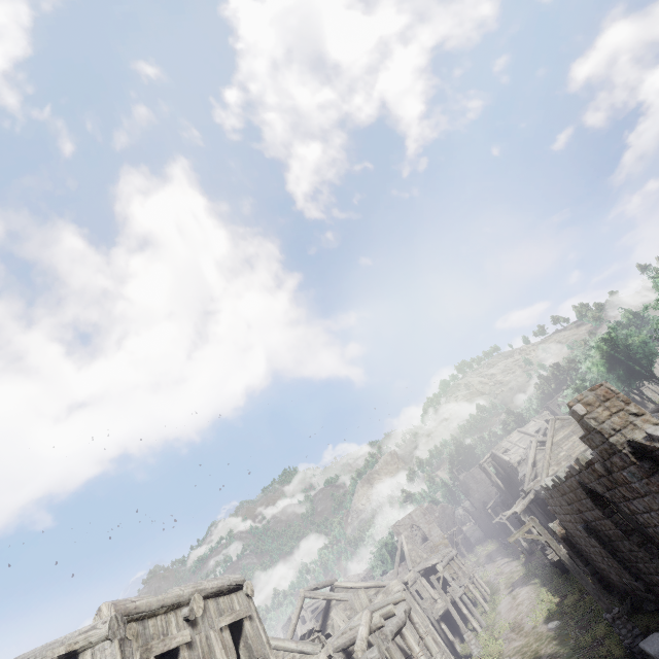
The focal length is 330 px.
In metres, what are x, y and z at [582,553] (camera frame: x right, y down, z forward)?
(13.81, 12.23, 18.00)

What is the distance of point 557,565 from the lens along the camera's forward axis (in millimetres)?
25188

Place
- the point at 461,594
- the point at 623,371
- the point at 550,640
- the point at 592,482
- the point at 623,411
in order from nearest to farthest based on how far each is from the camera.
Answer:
the point at 623,411
the point at 592,482
the point at 550,640
the point at 461,594
the point at 623,371

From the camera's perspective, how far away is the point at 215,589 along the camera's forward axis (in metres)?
8.53

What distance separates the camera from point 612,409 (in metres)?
9.09

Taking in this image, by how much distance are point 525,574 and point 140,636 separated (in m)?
37.5

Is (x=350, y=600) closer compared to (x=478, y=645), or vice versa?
(x=350, y=600)

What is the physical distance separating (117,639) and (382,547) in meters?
61.1

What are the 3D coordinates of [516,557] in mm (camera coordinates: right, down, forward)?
(24283, 29634, 42812)

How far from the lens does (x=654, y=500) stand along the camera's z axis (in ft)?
28.2

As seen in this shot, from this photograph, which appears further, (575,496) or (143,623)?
(575,496)

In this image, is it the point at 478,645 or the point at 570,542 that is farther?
the point at 478,645

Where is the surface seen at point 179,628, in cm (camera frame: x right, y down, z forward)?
(-323, 644, 710)

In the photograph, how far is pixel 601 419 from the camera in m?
9.05

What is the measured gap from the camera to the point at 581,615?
55.6 feet

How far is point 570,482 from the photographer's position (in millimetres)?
13273

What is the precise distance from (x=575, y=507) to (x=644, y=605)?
395 centimetres

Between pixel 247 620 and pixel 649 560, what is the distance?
14.1 metres

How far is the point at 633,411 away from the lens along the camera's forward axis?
8930 millimetres

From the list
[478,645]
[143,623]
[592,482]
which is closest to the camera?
[143,623]

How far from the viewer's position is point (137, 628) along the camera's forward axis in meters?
6.38

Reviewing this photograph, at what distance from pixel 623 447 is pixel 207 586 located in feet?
37.2

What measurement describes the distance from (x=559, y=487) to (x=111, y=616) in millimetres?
16801
